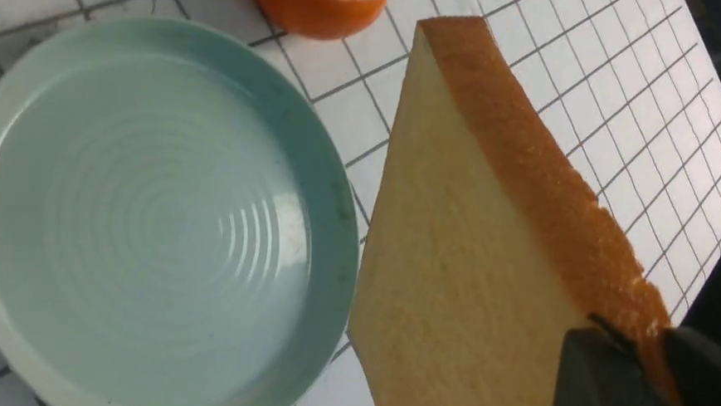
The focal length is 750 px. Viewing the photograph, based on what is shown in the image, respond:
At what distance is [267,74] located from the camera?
36.6cm

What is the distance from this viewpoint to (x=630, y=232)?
62.4 centimetres

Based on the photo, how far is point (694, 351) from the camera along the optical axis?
106 mm

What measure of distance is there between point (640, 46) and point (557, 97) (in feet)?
0.590

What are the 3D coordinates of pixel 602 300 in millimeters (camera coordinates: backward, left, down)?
(-125, -40, 16)

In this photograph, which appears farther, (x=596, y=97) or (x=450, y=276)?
(x=596, y=97)

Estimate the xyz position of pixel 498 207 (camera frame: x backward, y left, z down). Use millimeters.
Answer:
(-151, -28, 1)

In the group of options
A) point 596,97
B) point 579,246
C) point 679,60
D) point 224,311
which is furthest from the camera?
point 679,60

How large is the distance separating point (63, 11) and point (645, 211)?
19.85 inches

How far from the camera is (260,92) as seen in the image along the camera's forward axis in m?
0.368

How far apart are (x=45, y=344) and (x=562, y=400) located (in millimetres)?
220

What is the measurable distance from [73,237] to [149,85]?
0.081 metres

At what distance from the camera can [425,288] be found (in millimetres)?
191

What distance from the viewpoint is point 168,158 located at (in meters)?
0.337

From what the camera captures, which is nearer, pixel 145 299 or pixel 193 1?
pixel 145 299

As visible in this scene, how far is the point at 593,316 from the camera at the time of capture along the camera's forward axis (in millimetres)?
122

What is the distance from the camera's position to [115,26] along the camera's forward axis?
1.045 ft

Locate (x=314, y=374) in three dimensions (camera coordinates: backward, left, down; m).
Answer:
(-0.343, 0.021, 0.078)

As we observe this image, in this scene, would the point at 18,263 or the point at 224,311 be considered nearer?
the point at 18,263

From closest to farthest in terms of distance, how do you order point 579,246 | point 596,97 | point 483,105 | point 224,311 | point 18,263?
point 579,246, point 483,105, point 18,263, point 224,311, point 596,97

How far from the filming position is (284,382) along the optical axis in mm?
341

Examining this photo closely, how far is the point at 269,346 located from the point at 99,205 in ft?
0.335

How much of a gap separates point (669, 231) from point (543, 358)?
587 mm
